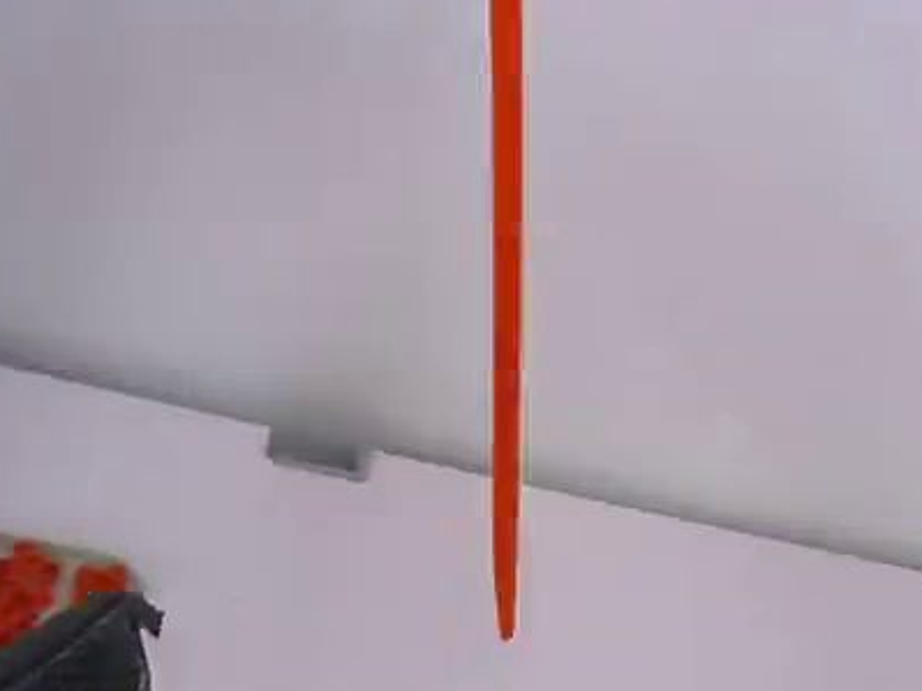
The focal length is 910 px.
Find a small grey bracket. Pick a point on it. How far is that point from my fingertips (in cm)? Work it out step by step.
Where the fingertips would meet: pixel (578, 638), depth ≈ 9.5 cm
Small grey bracket: pixel (294, 451), depth ≈ 58.4 cm
Forward = object depth − fingertip depth = 58.4 − 9.5 = 48.9 cm
Right of the fingertips ≈ -17.9 cm
Down from the fingertips ≈ 5.9 cm
Distance = √(forward² + right² + down²) = √(48.9² + (-17.9)² + 5.9²) = 52.4 cm
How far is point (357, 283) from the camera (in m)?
0.569
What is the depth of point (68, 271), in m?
0.540
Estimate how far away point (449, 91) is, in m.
0.513
